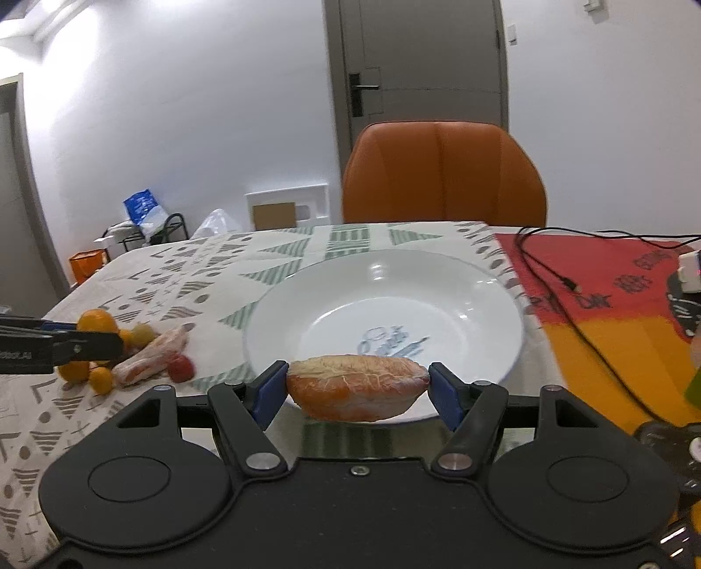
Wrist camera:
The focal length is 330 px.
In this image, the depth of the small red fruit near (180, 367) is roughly 232mm.
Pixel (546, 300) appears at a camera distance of 300mm.
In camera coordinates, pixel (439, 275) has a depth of 293mm.
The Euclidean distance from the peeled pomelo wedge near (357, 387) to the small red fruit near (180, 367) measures 182mm.
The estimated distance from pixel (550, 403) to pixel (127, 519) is 98mm.
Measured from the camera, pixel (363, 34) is 1241mm away.
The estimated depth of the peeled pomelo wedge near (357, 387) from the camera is 124mm.
